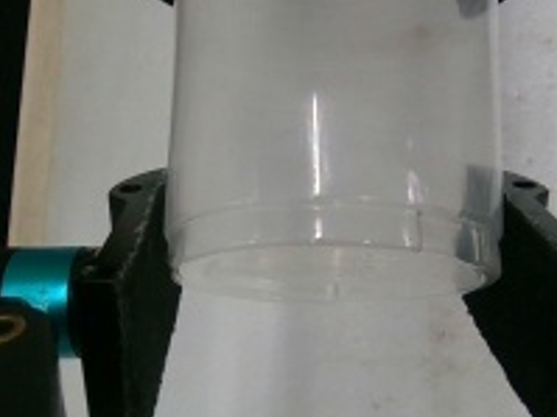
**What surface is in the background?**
A plain whitish-grey surface

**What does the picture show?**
A clear plastic cup-like container is between the black jaws of a gripper, above a pale surface.

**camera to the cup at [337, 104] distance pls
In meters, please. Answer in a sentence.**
It's about 0.075 meters away.

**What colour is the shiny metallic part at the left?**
Teal blue

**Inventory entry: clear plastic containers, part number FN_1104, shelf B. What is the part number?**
The part number is FN_1104.

